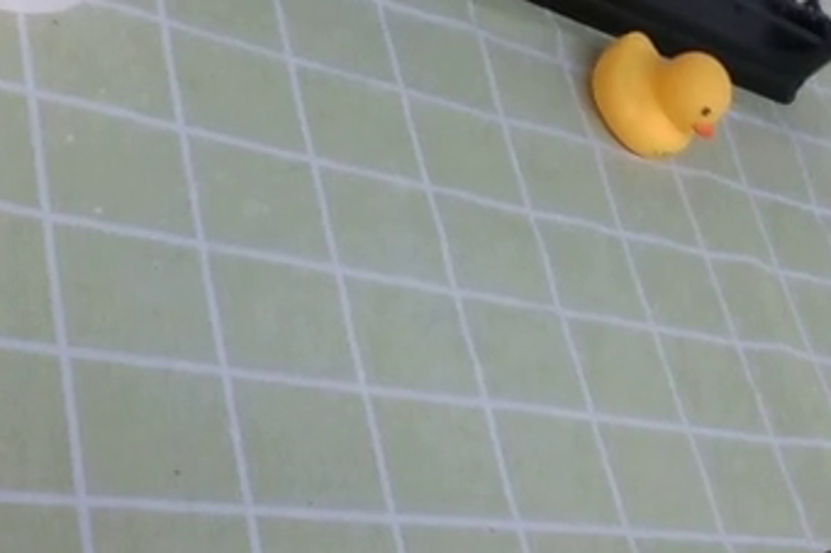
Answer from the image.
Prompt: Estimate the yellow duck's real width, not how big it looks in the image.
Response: 0.052 m

